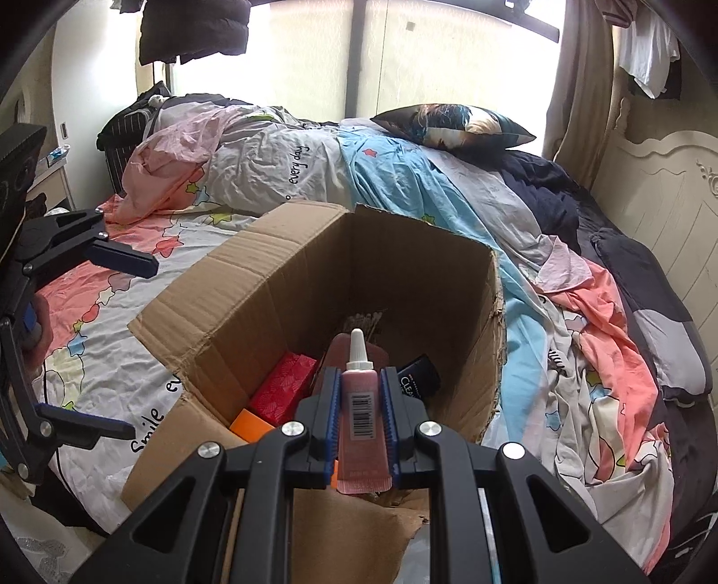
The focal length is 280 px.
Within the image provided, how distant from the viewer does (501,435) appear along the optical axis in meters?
0.235

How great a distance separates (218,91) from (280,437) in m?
1.717

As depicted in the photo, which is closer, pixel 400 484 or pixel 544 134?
pixel 400 484

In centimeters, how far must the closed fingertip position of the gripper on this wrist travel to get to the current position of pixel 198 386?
11.1

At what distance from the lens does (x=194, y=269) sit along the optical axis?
20.7cm

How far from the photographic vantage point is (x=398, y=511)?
9.8 cm

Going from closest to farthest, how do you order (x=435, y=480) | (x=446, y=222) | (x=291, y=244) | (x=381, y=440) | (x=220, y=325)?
(x=435, y=480) → (x=381, y=440) → (x=220, y=325) → (x=291, y=244) → (x=446, y=222)

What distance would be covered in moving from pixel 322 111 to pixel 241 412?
141.3 centimetres

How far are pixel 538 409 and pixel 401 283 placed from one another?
237 mm

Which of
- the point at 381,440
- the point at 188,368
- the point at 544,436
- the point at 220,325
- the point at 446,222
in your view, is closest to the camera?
the point at 381,440

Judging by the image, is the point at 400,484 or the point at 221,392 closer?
the point at 400,484

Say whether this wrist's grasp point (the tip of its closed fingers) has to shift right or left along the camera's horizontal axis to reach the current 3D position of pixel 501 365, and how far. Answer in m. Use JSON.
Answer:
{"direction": "right", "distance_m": 0.084}

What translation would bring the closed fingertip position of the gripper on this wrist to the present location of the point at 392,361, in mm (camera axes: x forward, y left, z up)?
(196, -38, -28)

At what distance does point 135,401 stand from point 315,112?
55.77 inches

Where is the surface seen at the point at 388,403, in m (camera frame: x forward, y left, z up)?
(0.095, -0.010, -0.035)

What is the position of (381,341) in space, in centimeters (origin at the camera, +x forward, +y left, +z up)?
(34.4, -2.7, -4.3)

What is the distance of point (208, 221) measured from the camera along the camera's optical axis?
0.539 metres

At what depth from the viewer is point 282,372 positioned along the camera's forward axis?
238 millimetres

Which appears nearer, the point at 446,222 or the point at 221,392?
the point at 221,392

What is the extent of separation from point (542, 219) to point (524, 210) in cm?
5.2

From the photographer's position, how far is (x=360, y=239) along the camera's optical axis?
308mm

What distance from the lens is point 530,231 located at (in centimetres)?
49.0

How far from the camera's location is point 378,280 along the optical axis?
339 millimetres

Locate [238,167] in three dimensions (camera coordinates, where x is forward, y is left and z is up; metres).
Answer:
(0.539, 0.284, 0.326)

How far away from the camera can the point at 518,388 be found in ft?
0.966

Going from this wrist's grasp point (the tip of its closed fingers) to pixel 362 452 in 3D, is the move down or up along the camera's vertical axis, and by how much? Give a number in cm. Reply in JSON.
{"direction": "down", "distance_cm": 2.3}

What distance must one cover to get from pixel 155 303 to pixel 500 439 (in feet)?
1.115
